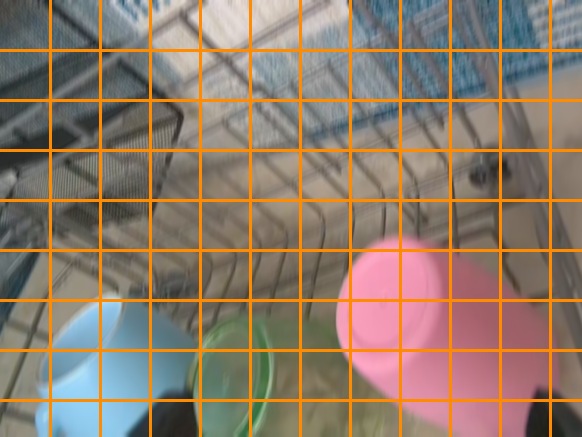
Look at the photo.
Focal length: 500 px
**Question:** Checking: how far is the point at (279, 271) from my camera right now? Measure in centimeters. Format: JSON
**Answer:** {"result_cm": 49.2}

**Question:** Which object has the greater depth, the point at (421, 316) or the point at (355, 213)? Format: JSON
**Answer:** {"result": "point at (355, 213)"}

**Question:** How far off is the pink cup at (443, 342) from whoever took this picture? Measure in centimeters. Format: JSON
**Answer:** {"result_cm": 20.7}

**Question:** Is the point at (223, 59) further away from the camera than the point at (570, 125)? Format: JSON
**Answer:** {"result": true}

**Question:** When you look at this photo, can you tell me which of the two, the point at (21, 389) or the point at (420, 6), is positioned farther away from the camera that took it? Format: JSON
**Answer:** {"result": "point at (21, 389)"}

